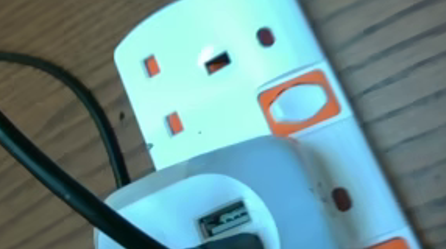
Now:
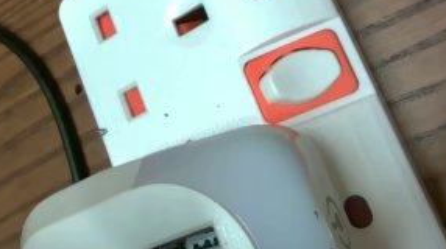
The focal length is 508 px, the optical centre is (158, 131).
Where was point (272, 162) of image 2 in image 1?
[281, 158]
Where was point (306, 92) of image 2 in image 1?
[303, 115]
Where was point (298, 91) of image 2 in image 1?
[297, 113]
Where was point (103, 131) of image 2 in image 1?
[150, 145]
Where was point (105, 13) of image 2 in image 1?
[151, 57]
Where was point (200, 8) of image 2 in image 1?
[224, 54]
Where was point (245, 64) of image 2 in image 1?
[259, 94]
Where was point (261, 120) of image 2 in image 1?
[270, 134]
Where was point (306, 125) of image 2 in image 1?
[303, 138]
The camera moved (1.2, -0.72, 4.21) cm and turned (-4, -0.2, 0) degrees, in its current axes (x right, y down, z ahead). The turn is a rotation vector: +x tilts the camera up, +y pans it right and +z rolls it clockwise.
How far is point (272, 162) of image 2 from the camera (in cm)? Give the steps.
In image 1: (281, 158)
Lens distortion: small
Corrected for the turn = (281, 158) rotated by (4, 0.2, 0) degrees = (283, 123)
Disparity in y = 123 - 162 = -39 px
Pixels from centre = 123 - 131 = -8 px
Depth = (focal length * move down - pixels from centre * move ahead) / disparity = (508 * (-0.72) - (-8) * 4.21) / (-39) = (-365.76 - (-33.68)) / (-39) = -332.08 / (-39) = 8.5 cm
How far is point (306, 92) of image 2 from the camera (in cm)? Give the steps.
In image 1: (303, 115)
Lens distortion: small
Corrected for the turn = (303, 115) rotated by (4, 0.2, 0) degrees = (306, 79)
Disparity in y = 79 - 92 = -13 px
Pixels from centre = 79 - 131 = -52 px
Depth = (focal length * move down - pixels from centre * move ahead) / disparity = (508 * (-0.72) - (-52) * 4.21) / (-13) = (-365.76 - (-218.92)) / (-13) = -146.84 / (-13) = 11.3 cm
